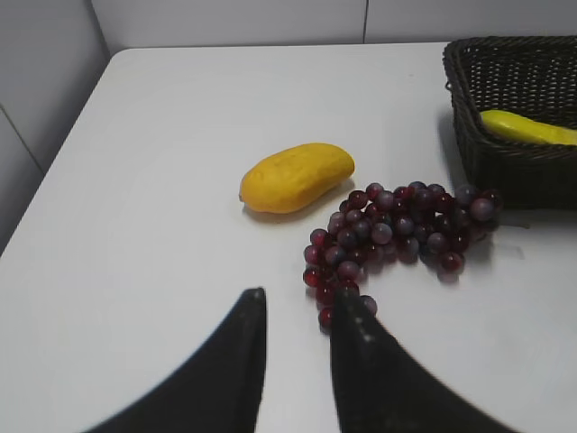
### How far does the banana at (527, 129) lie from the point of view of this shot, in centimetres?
I'd say 46.3 centimetres.

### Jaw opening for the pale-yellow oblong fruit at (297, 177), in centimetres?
I'd say 6.0 centimetres.

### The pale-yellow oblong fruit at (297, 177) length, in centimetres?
Around 11.3 centimetres, longest side.

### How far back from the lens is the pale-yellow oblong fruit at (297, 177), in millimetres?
412 millimetres from the camera.

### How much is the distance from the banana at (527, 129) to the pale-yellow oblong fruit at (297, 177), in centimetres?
24.9 centimetres

